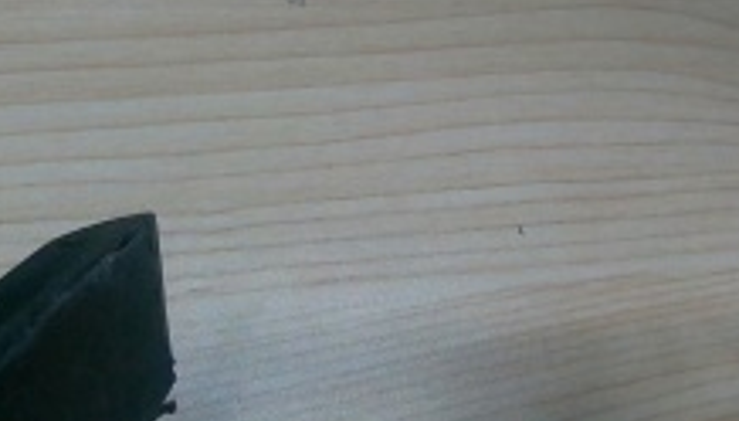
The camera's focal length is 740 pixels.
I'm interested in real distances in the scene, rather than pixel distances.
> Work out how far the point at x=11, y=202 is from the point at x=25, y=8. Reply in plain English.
That's roughly 0.062 metres.
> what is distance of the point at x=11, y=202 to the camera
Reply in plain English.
0.147 metres from the camera.
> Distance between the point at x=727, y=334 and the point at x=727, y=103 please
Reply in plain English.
Looks like 0.068 metres.
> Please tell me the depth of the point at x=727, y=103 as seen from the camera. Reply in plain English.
Roughly 0.174 metres.
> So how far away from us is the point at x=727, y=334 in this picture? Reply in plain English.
It's 0.132 metres away.
